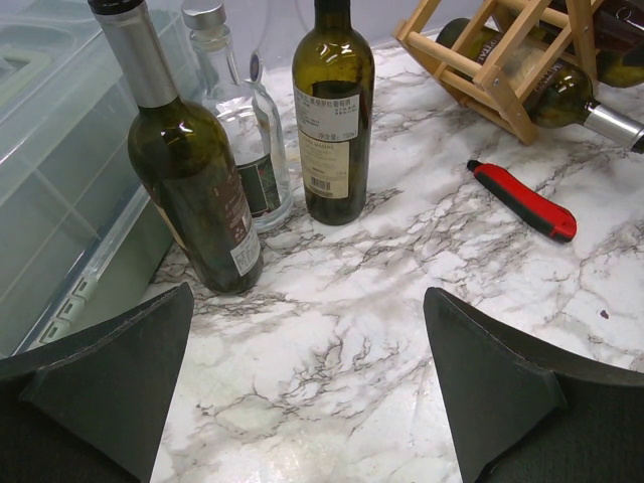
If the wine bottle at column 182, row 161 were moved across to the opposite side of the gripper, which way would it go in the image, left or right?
right
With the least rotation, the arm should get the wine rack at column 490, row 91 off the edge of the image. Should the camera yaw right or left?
left
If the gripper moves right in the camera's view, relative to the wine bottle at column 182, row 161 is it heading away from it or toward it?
away from it
